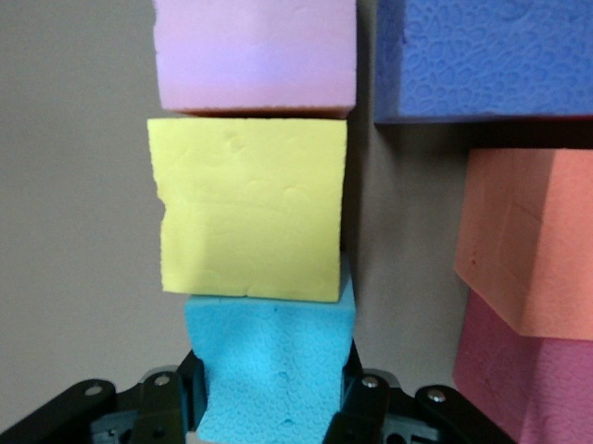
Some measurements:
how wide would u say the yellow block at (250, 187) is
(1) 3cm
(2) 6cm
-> (2)
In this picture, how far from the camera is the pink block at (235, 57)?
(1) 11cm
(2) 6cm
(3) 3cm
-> (1)
